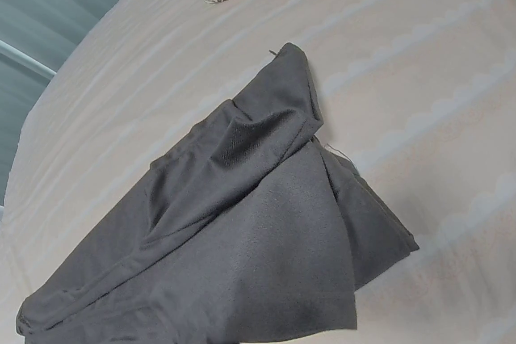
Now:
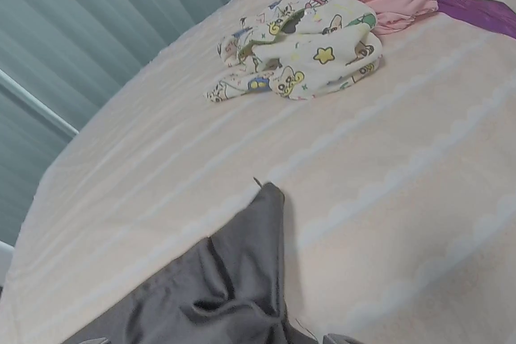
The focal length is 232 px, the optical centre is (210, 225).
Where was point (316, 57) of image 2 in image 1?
out of view
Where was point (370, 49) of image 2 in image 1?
out of view
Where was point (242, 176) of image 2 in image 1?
[257, 51]
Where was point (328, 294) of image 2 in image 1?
[357, 127]
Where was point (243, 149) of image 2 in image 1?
[254, 32]
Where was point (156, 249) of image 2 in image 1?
[171, 128]
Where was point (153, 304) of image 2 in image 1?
[177, 172]
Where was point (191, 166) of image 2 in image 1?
[200, 54]
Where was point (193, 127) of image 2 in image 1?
[196, 25]
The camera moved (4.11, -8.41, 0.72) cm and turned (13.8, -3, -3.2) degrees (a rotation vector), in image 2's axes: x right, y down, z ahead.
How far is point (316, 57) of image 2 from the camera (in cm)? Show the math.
In image 1: out of view, so can't triangulate
Depth by eye ≈ 22.0 cm
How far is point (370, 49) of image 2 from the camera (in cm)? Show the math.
In image 1: out of view, so can't triangulate
Depth by eye ≈ 19.6 cm
